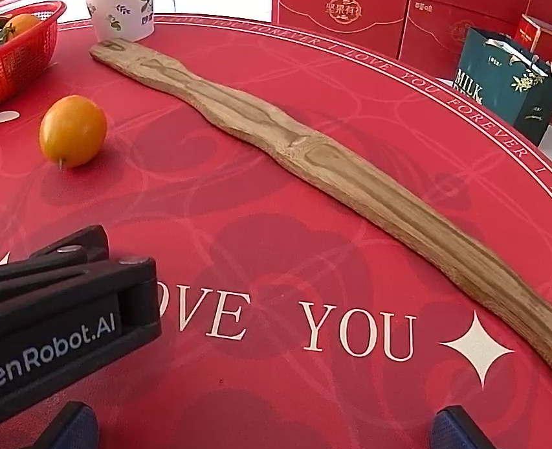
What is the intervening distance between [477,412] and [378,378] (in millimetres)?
37

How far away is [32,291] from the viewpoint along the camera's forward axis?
7.0 centimetres

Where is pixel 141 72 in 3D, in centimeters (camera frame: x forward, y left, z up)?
(24.2, 8.7, 10.3)

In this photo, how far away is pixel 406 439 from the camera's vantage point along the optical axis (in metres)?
0.103

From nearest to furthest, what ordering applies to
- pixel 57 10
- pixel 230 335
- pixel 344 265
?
pixel 230 335
pixel 344 265
pixel 57 10

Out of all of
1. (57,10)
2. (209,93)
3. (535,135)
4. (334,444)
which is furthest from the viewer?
(535,135)

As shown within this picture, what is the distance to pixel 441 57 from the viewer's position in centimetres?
117.2

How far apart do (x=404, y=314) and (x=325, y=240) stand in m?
0.042

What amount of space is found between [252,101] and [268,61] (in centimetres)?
7.7

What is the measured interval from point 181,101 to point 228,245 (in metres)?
0.119

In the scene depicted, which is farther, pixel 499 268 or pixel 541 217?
pixel 541 217

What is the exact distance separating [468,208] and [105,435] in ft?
0.576

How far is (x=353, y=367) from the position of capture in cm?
11.9

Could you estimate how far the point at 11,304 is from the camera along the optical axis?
6.3 cm

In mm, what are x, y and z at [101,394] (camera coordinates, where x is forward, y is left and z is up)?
(109, 56, -52)

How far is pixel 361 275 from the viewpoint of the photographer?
5.68 inches

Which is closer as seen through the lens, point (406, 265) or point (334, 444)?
point (334, 444)

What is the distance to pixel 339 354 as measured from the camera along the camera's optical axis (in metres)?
0.122

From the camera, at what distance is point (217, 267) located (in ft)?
0.475

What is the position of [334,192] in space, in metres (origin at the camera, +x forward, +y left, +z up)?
(0.167, -0.024, 0.014)

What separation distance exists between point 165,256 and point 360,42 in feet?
4.136

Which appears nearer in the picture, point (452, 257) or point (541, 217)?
point (452, 257)

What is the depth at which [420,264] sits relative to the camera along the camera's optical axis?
0.149 metres
